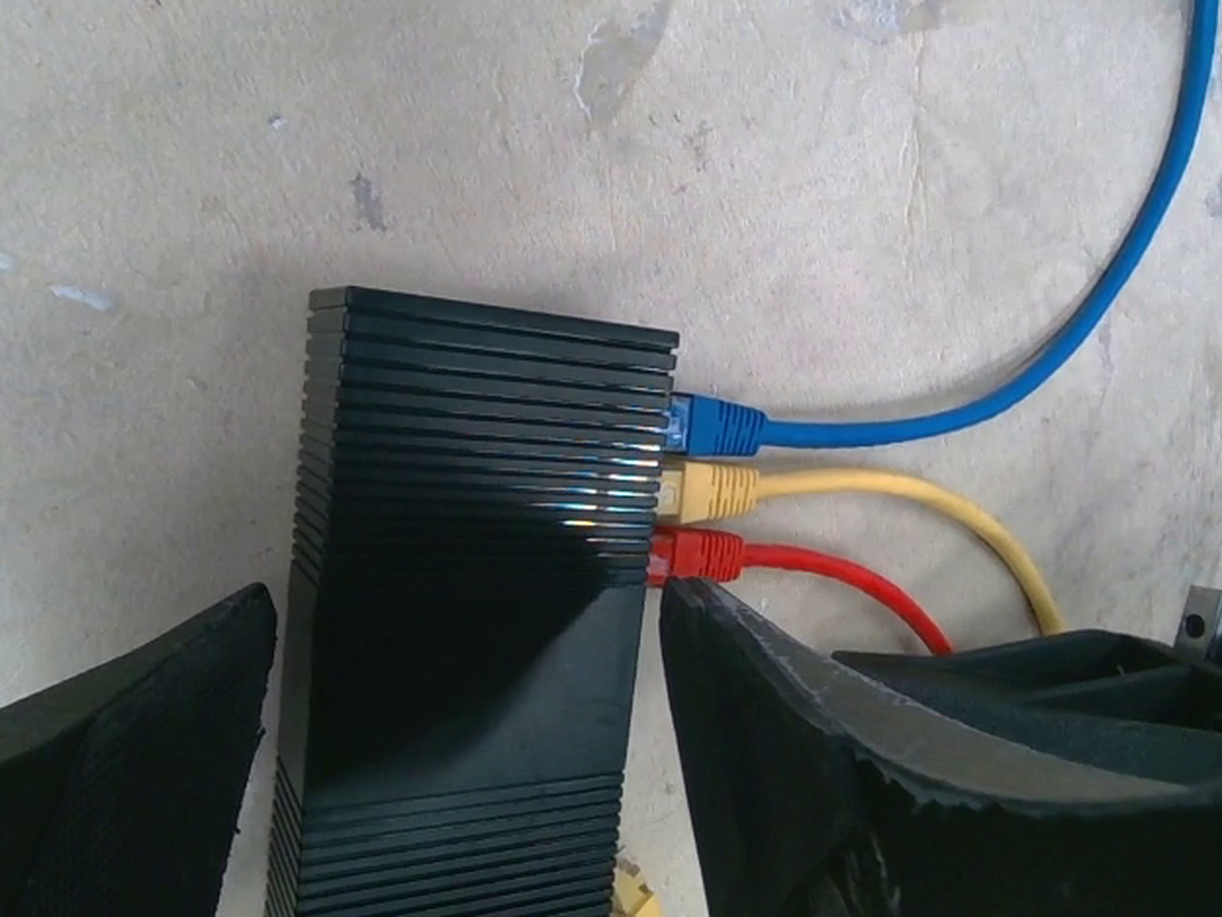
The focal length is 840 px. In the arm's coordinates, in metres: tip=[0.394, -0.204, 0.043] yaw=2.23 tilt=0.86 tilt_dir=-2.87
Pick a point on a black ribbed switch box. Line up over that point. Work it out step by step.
Black ribbed switch box: pixel (480, 437)
Going straight down, the gripper lands at: (476, 589)
Gap right in the picture ~ -0.001 m
Gap up in the picture ~ 0.027 m
Picture right, in the arm's axes = (cos(yaw), sin(yaw)) = (cos(2.23), sin(2.23)) = (-0.612, 0.790)
Picture up, in the arm's axes = (-sin(yaw), cos(yaw)) = (-0.790, -0.612)
Move = gap right * picture right + gap up * picture up = -0.001 * (-0.612, 0.790) + 0.027 * (-0.790, -0.612) = (-0.021, -0.017) m
Target = tip + move = (0.394, -0.204) + (-0.021, -0.017) = (0.373, -0.221) m
Length of the move = sqrt((-0.021)**2 + (-0.017)**2) = 0.027 m
Already lined up (within 0.02 m)? 0.027 >= 0.02, so no
